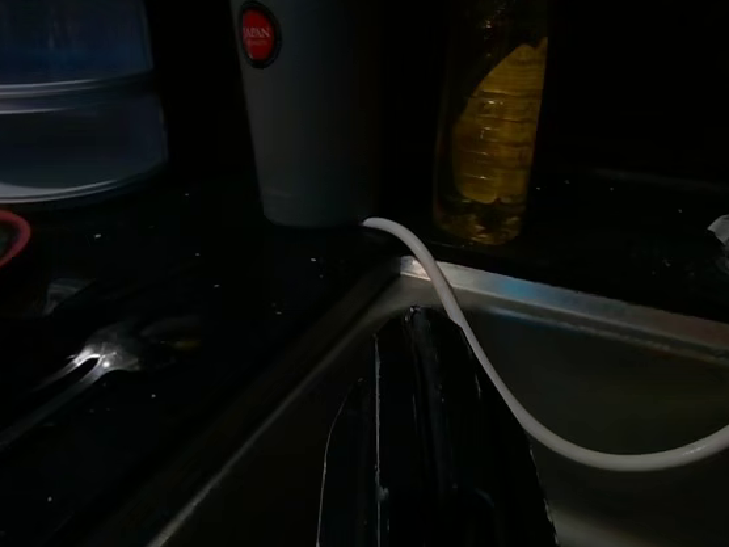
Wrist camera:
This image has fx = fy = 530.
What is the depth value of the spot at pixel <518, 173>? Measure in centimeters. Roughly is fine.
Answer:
about 43 cm
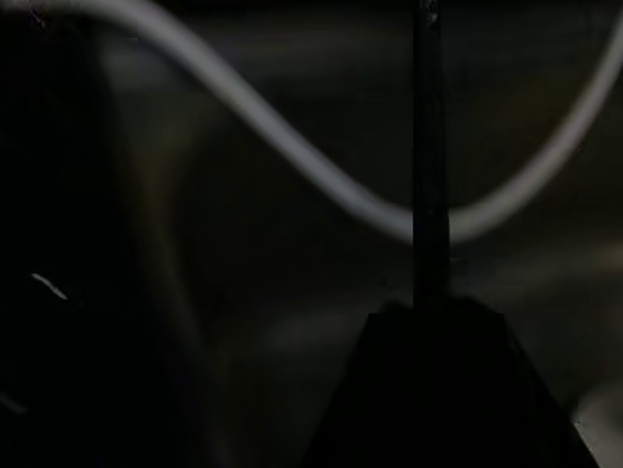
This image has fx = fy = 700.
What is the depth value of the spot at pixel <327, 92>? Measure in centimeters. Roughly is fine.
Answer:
about 34 cm
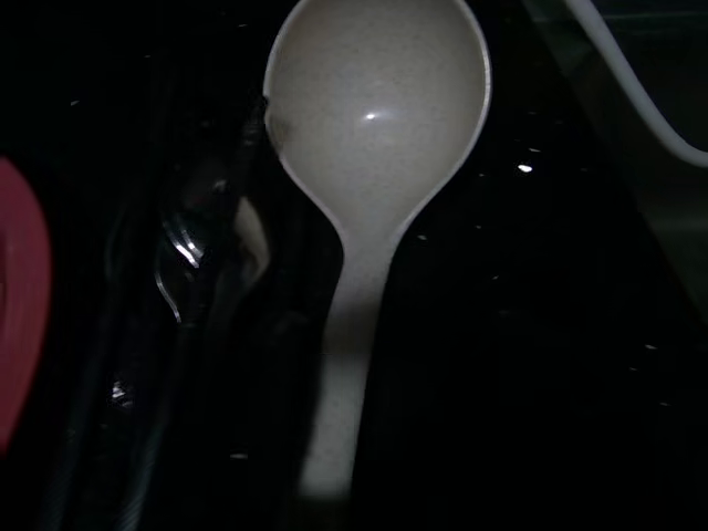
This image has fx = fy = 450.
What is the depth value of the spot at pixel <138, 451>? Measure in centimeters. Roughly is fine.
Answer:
about 9 cm
